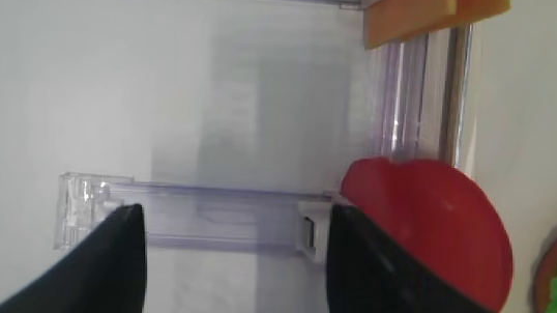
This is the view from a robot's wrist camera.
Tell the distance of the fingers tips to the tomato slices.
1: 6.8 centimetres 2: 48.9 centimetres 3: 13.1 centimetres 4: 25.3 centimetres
3: 13.1 centimetres
